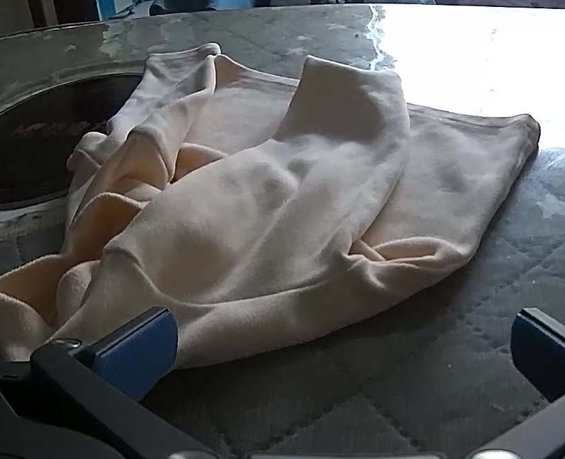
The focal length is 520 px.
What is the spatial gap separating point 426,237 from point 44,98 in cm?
43.1

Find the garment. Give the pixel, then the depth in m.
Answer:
[274, 193], 0.272 m

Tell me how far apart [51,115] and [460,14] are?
484 mm

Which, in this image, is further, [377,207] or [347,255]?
[377,207]

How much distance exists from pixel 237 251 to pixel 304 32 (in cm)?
39.0

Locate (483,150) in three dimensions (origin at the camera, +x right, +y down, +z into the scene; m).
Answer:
(0.125, -0.049, 0.301)

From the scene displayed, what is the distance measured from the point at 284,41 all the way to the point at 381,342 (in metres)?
0.405

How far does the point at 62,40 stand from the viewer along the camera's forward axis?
658 mm

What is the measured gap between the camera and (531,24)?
523 millimetres

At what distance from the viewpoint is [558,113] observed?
34.7cm

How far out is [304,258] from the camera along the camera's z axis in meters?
0.233

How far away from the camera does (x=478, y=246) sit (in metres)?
0.246

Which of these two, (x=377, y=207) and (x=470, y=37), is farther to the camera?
(x=470, y=37)

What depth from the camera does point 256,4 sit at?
174.0cm

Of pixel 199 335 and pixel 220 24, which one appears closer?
pixel 199 335

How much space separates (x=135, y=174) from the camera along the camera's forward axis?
26.1cm

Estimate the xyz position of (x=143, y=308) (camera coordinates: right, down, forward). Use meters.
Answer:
(-0.052, 0.030, 0.186)

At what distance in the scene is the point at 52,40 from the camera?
67.0 cm
